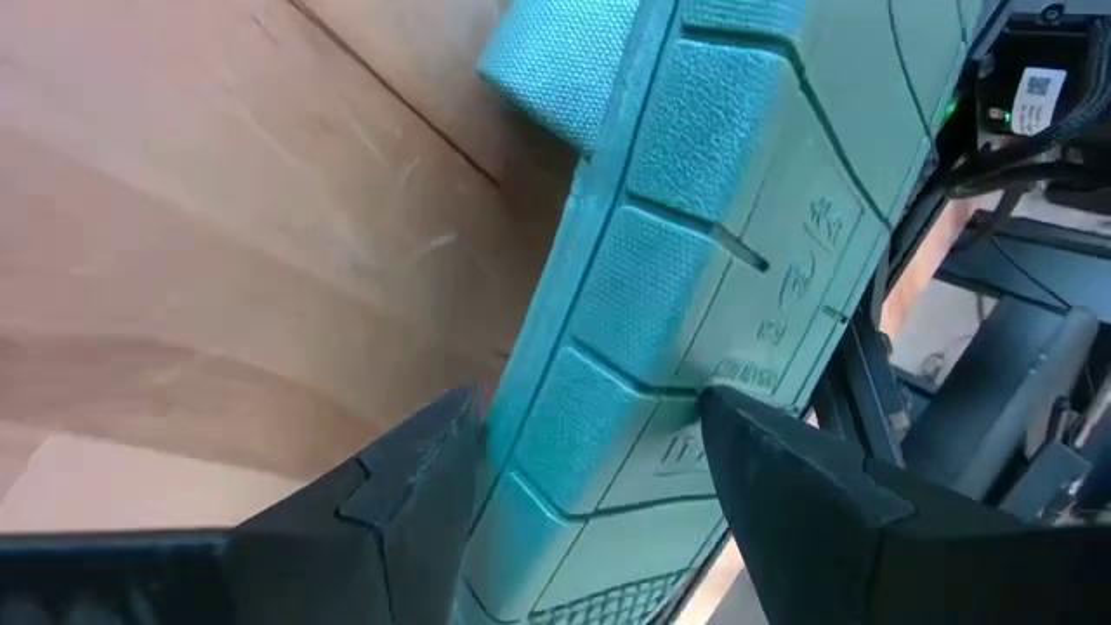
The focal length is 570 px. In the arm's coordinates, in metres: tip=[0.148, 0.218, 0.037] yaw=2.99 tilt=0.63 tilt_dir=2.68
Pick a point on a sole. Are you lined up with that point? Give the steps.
Sole: at (695, 349)
Going straight down, the gripper lands at: (609, 409)
Offset right in the picture ≈ 0.007 m
Offset up in the picture ≈ 0.017 m
Picture right, in the arm's axes = (cos(yaw), sin(yaw)) = (cos(2.99), sin(2.99)) = (-0.989, 0.151)
Picture up, in the arm's axes = (-sin(yaw), cos(yaw)) = (-0.151, -0.989)
Move = offset right × picture right + offset up × picture up = 0.007 × (-0.989, 0.151) + 0.017 × (-0.151, -0.989) = (-0.009, -0.016) m
Target = tip + move = (0.148, 0.218) + (-0.009, -0.016) = (0.139, 0.202) m
Length of the move = √((-0.009)² + (-0.016)²) = 0.018 m
Lined up (within 0.02 m)? 0.018 < 0.02, so yes
